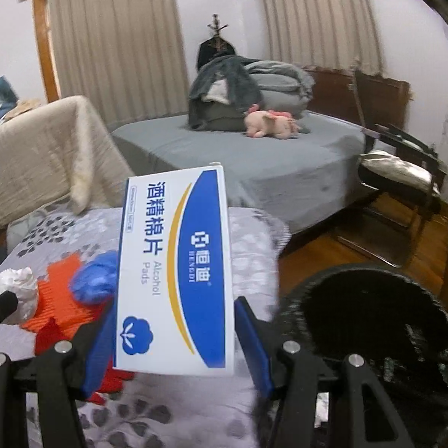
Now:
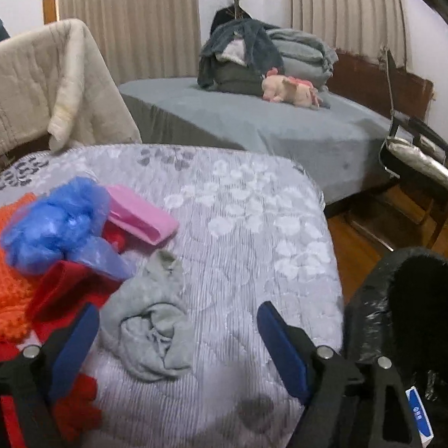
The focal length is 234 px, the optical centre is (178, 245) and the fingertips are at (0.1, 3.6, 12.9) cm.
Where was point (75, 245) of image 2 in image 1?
[116, 287]
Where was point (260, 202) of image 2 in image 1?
[225, 248]
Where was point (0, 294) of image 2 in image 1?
[70, 317]
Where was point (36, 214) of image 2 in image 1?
[92, 272]
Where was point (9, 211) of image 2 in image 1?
[62, 266]
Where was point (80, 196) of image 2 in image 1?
[115, 260]
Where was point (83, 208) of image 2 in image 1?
[116, 266]
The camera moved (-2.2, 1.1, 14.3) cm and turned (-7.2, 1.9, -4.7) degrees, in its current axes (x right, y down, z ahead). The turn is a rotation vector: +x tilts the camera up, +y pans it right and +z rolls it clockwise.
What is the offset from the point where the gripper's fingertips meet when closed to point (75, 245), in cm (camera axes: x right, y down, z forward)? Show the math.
Match in image 1: (116, 287)
Lens distortion: too large to triangulate
Depth by eye ≈ 14.0 cm
Right of the camera ≈ -6.6 cm
Down from the camera ≈ 0.0 cm
Offset = (right, down, depth) - fingertips = (-6.6, 0.0, 14.0) - (0.1, 3.6, 12.9) = (-6.7, -3.6, 1.1) cm
Would the fingertips close on that exact spot? no
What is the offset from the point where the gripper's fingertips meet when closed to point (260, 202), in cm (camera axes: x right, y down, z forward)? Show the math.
Match in image 1: (225, 248)
Lens distortion: too large to triangulate
Depth by eye ≈ 23.7 cm
Right of the camera ≈ 8.8 cm
Down from the camera ≈ -4.6 cm
Offset = (right, down, depth) - fingertips = (8.8, -4.6, 23.7) - (0.1, 3.6, 12.9) = (8.7, -8.2, 10.8) cm
Would the fingertips close on that exact spot? no
